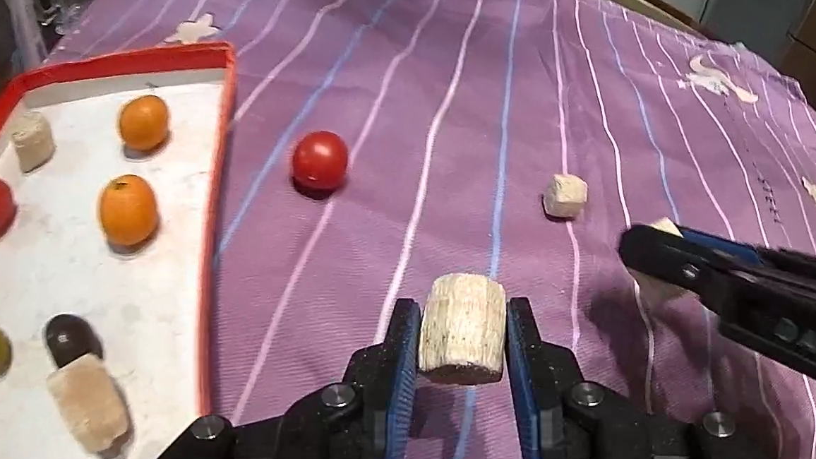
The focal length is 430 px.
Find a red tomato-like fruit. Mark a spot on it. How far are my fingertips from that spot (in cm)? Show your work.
Where the fingertips would meet: at (462, 312), depth ≈ 13.1 cm
Red tomato-like fruit: at (321, 154), depth ≈ 21.0 cm
Forward = object depth - fingertip depth = 21.0 - 13.1 = 7.9 cm
Right of the fingertips ≈ -7.1 cm
Down from the fingertips ≈ -5.7 cm
Straight-line distance = sqrt(forward^2 + right^2 + down^2) = sqrt(7.9^2 + (-7.1)^2 + (-5.7)^2) = 12.1 cm
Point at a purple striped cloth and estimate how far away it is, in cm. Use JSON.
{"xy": [466, 78], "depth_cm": 32.7}
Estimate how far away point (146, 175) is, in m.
0.198
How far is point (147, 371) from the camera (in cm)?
13.3
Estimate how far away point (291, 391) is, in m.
0.149
